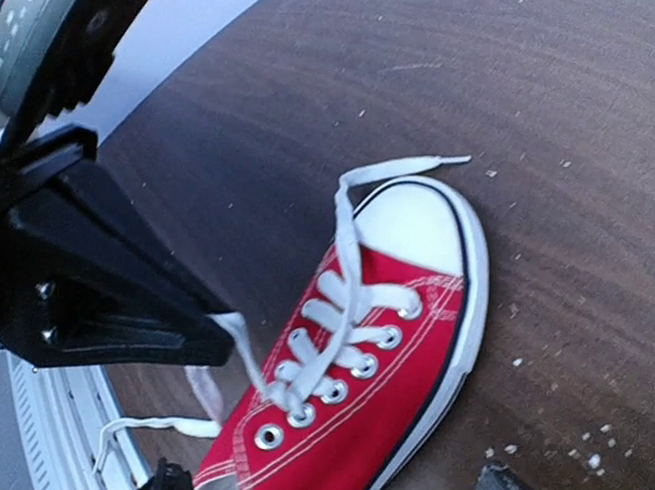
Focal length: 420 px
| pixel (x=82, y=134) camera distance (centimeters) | 15.0 |
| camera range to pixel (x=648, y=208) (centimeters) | 18.8 |
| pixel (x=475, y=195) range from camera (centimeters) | 24.0 |
